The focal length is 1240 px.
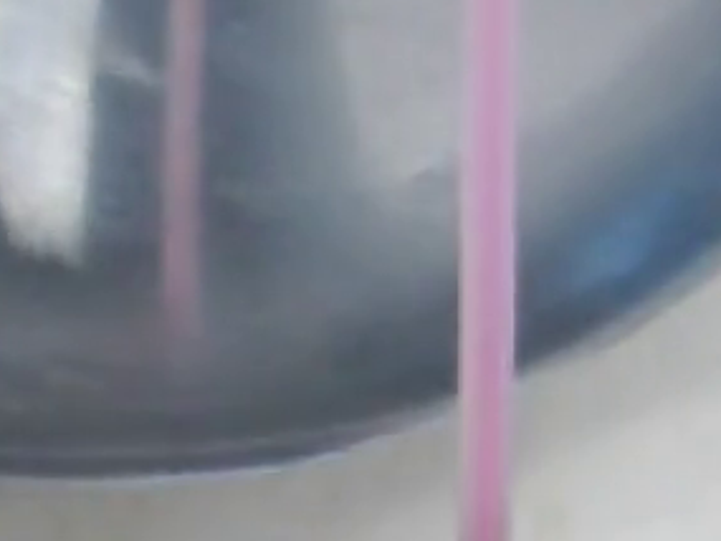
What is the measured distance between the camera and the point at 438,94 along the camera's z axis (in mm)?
160

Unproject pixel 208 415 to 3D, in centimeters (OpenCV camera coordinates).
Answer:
(-1.7, 1.7, 14.6)

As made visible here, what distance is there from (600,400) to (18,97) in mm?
88

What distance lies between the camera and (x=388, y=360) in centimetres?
15.4

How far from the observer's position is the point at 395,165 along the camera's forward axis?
0.158m

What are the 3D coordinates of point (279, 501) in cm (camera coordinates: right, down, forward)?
(-1.0, 3.0, 16.1)

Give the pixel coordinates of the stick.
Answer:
(489, 168)

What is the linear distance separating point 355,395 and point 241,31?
4.5 cm

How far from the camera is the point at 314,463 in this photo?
0.162 meters

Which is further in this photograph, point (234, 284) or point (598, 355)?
point (598, 355)

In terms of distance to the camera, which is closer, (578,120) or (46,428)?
(46,428)

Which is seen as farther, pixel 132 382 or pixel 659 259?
pixel 659 259

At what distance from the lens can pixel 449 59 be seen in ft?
0.525

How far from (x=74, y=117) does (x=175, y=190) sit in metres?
0.013

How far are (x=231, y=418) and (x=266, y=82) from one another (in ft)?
0.132

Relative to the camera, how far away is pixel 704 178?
16.8 centimetres

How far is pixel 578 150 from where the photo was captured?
164 mm

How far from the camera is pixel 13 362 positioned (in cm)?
14.0
